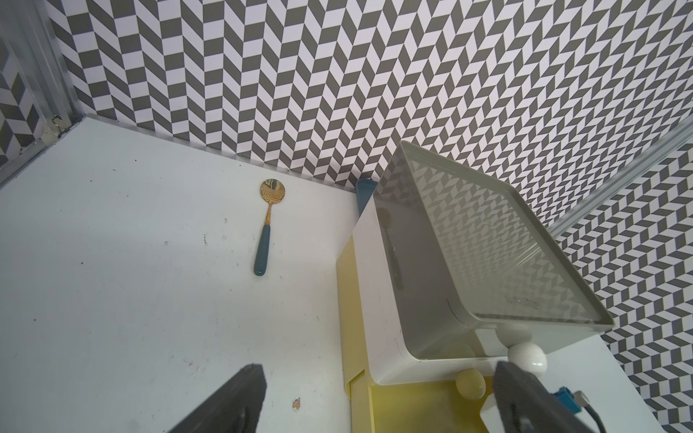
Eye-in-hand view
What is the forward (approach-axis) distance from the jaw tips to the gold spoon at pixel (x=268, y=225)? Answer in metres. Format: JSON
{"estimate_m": 0.287}

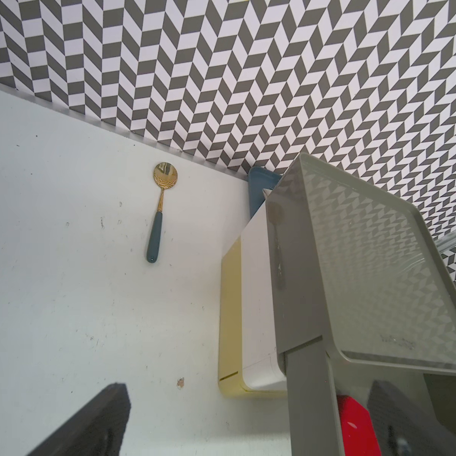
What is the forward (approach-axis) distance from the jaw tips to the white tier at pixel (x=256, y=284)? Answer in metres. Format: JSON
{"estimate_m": 0.190}

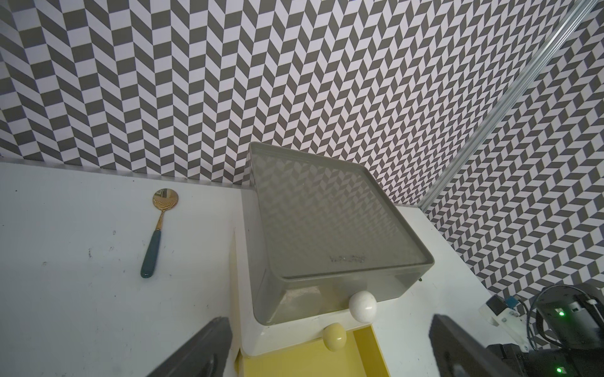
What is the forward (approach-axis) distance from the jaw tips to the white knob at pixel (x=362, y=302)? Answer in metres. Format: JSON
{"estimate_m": 0.084}

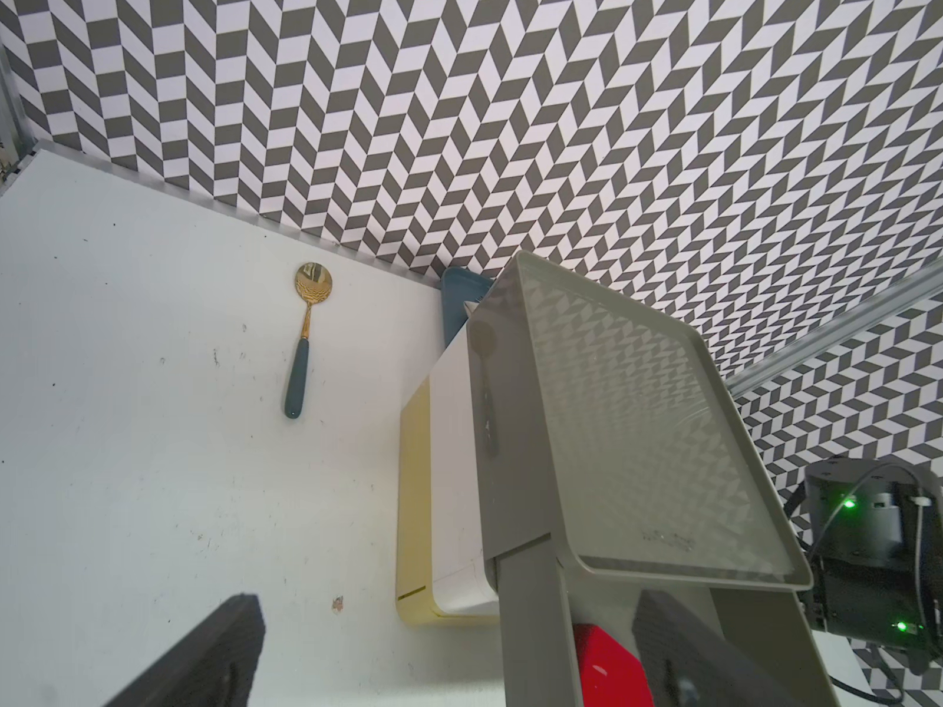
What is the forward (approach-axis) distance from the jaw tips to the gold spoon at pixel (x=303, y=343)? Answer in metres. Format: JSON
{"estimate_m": 0.327}

